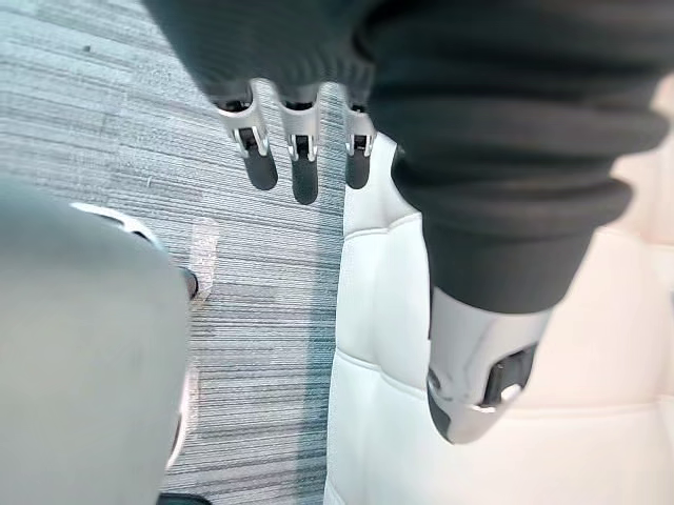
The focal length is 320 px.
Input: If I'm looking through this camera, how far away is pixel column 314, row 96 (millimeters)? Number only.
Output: 107
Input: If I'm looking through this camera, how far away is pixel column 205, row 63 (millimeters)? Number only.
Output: 73
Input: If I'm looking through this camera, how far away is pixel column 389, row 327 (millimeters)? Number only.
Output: 389
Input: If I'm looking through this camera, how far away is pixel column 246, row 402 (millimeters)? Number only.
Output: 568
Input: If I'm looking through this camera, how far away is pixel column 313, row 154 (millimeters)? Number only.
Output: 161
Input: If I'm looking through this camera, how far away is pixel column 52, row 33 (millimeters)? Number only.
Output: 503
